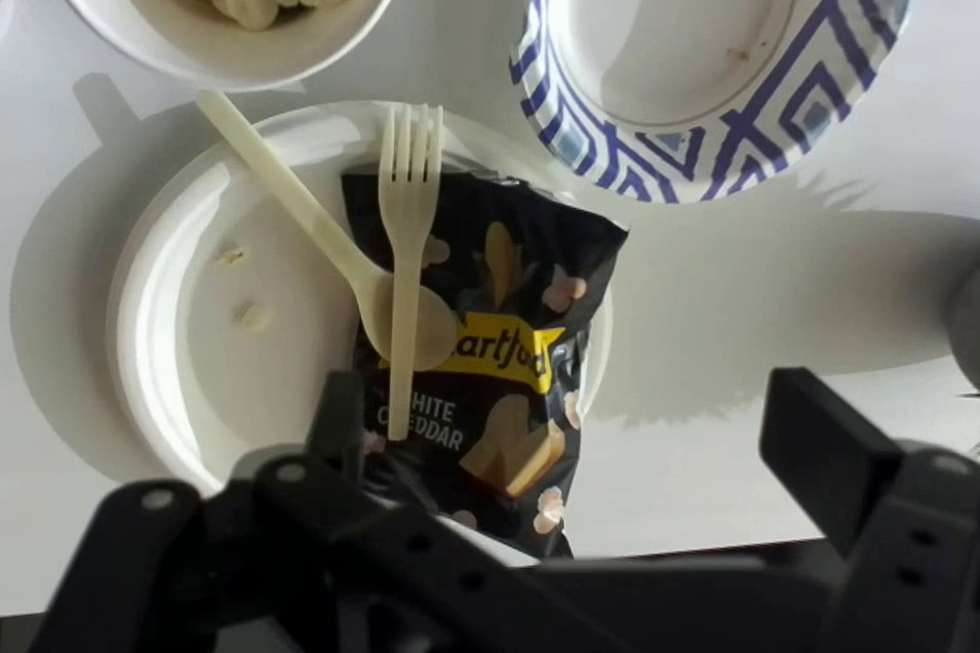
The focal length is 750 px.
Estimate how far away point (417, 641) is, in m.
0.092
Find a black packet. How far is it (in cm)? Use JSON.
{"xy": [521, 252], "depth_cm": 29.9}
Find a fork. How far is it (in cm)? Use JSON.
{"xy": [412, 160], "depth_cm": 30.1}
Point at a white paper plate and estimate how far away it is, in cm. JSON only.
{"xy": [220, 382], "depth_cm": 35.8}
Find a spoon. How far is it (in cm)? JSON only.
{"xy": [365, 275], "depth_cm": 31.2}
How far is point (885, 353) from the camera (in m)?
0.401
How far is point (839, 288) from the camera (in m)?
0.378
